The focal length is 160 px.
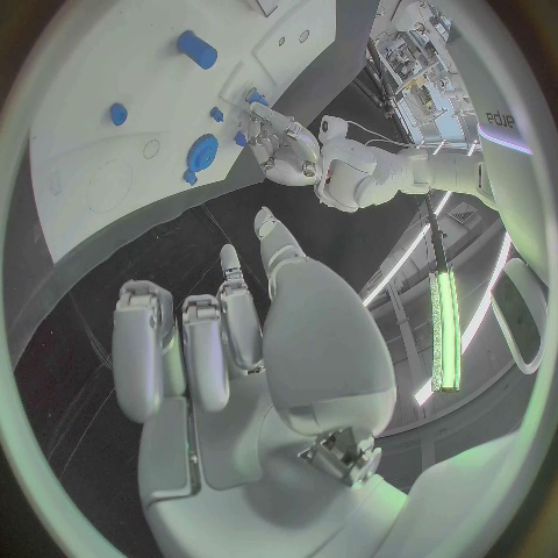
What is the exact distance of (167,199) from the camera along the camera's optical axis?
245mm

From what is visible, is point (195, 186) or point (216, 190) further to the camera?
point (216, 190)

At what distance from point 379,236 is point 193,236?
4.520 ft

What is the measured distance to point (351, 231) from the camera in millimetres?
1090

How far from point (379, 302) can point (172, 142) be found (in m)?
3.225

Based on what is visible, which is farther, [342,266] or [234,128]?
[342,266]

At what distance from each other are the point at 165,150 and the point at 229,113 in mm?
120

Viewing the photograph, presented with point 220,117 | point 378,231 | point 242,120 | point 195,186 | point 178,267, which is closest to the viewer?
point 220,117

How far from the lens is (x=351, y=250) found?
3.720 ft

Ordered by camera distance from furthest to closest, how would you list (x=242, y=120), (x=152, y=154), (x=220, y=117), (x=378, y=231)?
1. (x=378, y=231)
2. (x=242, y=120)
3. (x=220, y=117)
4. (x=152, y=154)

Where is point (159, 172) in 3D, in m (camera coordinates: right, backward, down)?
(-0.171, -0.177, -0.127)

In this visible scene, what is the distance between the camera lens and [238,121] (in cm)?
24.2

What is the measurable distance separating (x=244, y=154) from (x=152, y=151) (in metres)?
0.288

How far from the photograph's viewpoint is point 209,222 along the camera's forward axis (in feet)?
2.599

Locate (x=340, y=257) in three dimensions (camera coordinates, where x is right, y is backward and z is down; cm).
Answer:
(50.0, -112.8, -12.8)

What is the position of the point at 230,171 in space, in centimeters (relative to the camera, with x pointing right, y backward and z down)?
(-12.3, -39.5, -24.2)

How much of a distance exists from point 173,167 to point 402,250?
3820 mm

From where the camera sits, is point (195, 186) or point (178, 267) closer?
point (195, 186)

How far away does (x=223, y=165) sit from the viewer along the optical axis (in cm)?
33.5

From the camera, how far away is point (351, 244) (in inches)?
44.06

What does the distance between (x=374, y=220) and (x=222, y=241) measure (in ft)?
3.817

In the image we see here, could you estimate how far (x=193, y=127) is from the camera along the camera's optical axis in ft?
0.553

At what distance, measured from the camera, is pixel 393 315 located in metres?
2.170
